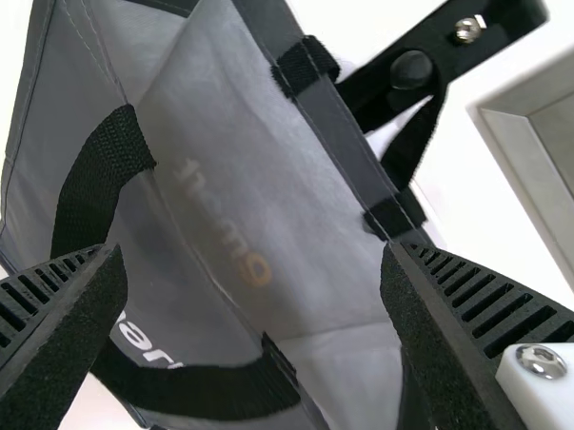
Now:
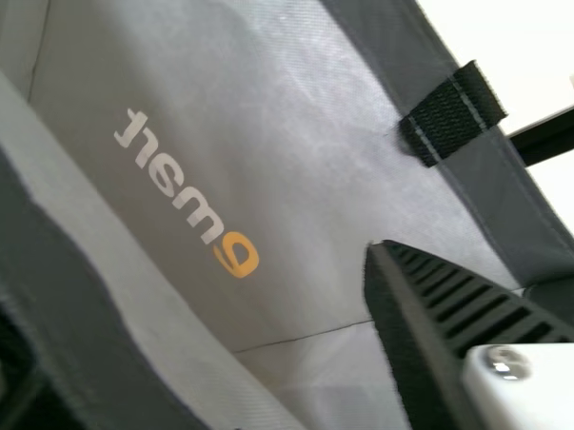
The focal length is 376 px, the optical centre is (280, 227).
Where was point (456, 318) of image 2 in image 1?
on the gripper
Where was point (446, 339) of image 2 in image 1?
on the gripper
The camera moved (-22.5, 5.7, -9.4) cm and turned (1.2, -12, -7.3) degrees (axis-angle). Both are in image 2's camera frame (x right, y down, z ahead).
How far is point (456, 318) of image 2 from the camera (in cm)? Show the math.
Match in image 1: it moves with the camera, so can't triangulate
Estimated depth: about 7.9 cm
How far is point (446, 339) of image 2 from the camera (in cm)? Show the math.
Match in image 1: it moves with the camera, so can't triangulate
Estimated depth: about 7.5 cm
